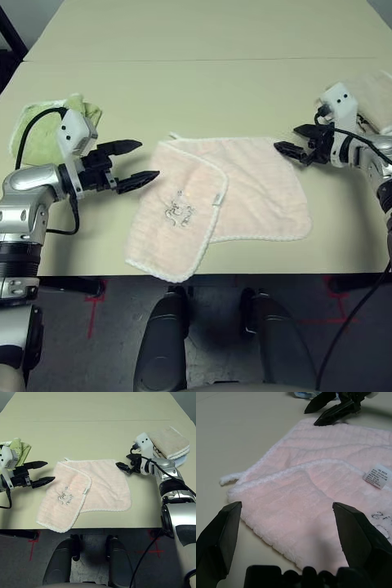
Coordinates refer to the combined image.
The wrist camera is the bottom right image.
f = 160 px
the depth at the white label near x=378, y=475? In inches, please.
Around 8.5 in.
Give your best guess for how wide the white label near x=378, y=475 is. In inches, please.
Around 1.1 in.
